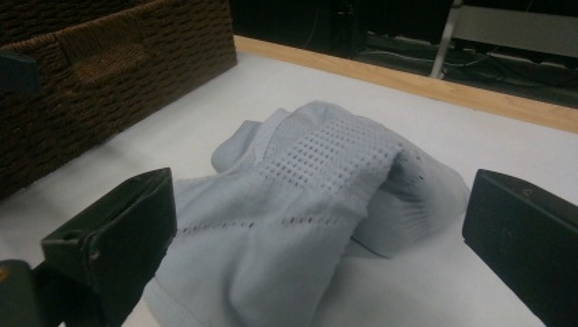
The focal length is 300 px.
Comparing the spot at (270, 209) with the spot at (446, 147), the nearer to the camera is the spot at (270, 209).
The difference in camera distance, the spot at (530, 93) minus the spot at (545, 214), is 141.6 cm.
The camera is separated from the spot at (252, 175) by 14.5 cm.
